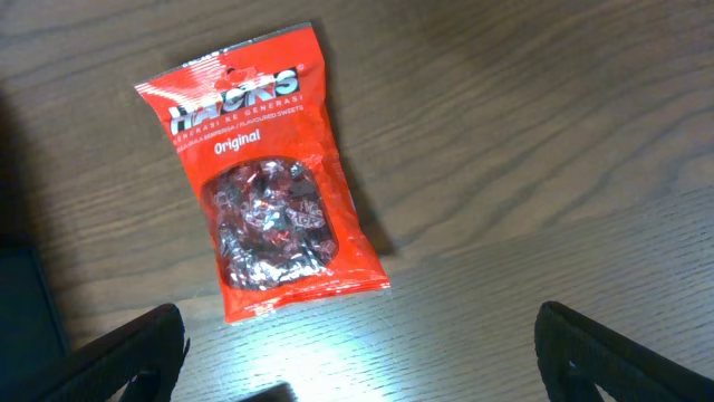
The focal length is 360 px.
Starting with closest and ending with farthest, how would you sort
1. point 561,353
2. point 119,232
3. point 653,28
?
1. point 561,353
2. point 653,28
3. point 119,232

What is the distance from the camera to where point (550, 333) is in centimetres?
8.5

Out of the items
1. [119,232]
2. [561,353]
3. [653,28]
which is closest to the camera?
[561,353]

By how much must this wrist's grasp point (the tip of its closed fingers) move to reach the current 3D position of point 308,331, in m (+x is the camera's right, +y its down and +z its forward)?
(-0.031, 0.056, 0.154)

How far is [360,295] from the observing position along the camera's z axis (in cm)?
24.3

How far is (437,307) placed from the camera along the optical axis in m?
0.24

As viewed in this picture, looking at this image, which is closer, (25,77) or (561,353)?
(561,353)

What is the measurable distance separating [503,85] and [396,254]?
0.13 m

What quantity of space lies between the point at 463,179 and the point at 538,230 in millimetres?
57

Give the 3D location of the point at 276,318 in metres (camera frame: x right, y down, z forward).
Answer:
(-0.054, 0.083, 0.250)

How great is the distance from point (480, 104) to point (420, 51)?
0.05 meters

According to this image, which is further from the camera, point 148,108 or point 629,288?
point 148,108

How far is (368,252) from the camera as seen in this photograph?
21.5 cm

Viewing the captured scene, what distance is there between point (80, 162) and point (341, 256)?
20.5 centimetres

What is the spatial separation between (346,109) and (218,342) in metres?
0.18

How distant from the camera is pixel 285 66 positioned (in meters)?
0.22

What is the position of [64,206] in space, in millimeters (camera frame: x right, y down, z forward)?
(-212, 5, 262)

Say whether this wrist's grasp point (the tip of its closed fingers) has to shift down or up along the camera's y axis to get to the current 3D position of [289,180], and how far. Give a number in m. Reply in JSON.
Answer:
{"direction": "up", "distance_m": 0.046}

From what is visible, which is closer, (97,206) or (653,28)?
(653,28)

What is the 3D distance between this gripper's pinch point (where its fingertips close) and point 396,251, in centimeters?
14.7

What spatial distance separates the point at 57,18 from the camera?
0.837 ft

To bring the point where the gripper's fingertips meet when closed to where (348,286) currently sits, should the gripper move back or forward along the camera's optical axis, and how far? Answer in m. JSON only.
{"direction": "forward", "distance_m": 0.122}

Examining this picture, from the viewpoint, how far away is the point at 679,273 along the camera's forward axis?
221mm

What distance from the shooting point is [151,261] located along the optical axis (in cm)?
25.8

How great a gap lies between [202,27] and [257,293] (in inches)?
7.13

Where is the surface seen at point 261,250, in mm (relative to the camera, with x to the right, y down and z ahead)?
(-55, 31, 218)

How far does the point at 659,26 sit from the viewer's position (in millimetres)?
215
